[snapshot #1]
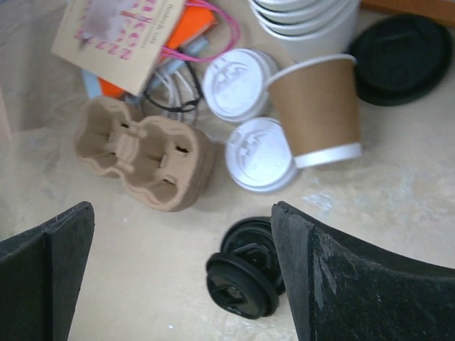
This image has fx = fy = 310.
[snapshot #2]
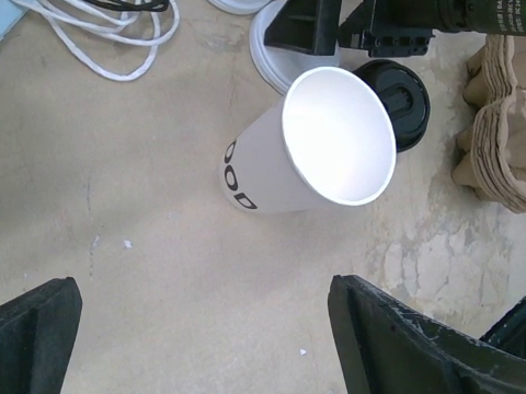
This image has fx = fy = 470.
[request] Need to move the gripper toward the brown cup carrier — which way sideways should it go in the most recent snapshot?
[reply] Right.
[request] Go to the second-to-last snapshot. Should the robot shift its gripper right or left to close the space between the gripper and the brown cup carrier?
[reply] Left.
